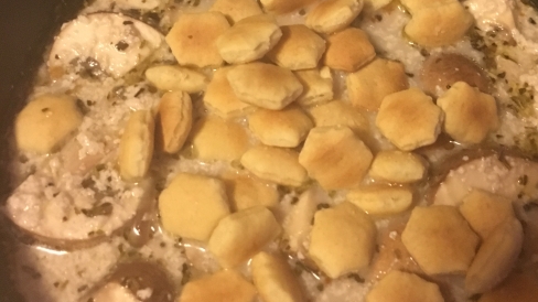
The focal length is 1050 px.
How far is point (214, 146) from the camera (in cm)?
30.2
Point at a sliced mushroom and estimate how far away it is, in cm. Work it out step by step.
Pixel: (75, 206)
Edge pixels: (6, 211), (148, 201)
Apparent span = √((148 - 6)² + (211 - 201)²) = 142 px
Physical span ≈ 4.0 cm
Distance = focal length · physical span / apparent span = 1050 · 4.0 / 142 = 29.6 cm
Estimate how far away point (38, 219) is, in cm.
29.2
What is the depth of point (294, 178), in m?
0.294
